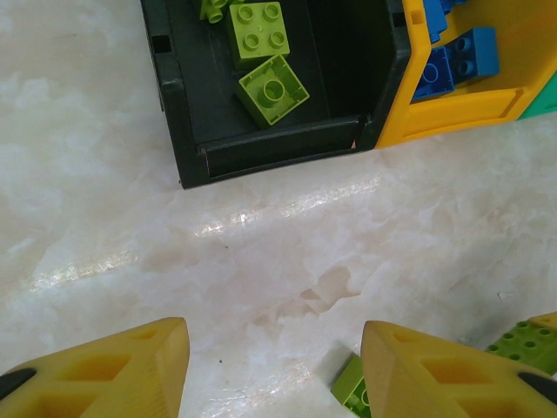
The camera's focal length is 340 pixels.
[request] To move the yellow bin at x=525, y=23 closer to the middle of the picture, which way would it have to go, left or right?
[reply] left
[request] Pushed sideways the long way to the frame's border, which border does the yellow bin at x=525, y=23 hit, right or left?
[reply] left
